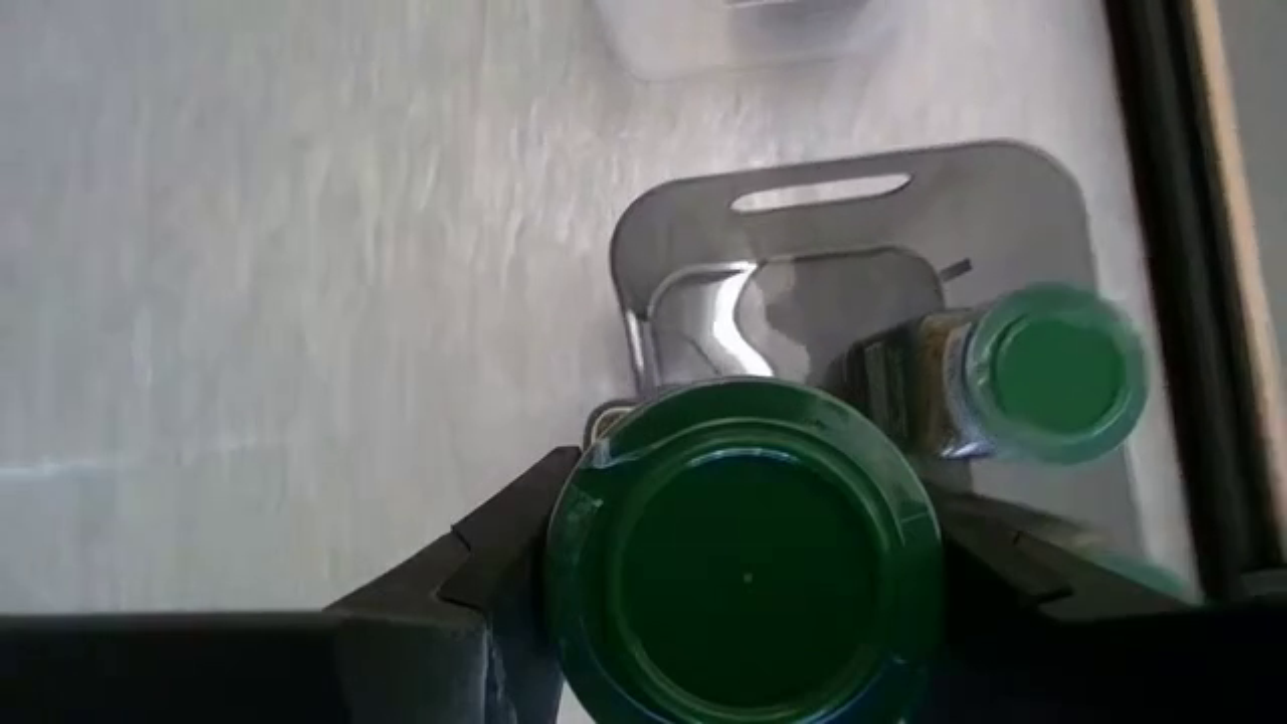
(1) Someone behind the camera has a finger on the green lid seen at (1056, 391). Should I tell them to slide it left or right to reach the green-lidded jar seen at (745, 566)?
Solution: left
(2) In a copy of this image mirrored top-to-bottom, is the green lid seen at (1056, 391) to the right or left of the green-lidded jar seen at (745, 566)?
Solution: right
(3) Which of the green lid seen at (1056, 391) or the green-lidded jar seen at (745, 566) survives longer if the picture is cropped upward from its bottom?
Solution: the green lid
